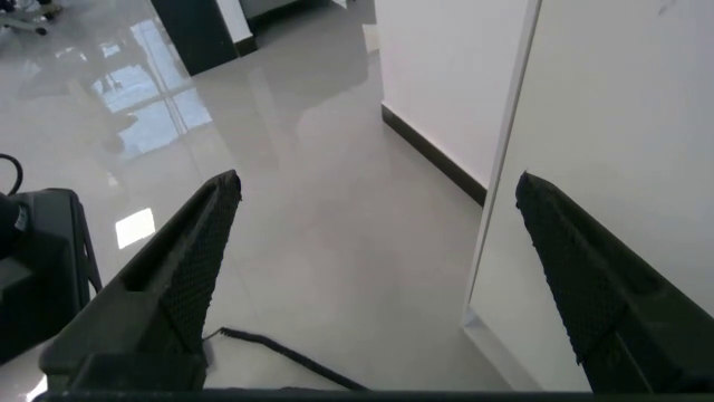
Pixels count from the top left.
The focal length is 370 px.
estimated depth of the surface at [271, 379] (inches):
25.5
estimated depth of the surface at [105, 256] (inches):
34.7
estimated depth of the surface at [414, 385] (inches):
24.6
estimated depth of the surface at [485, 380] (inches):
23.4
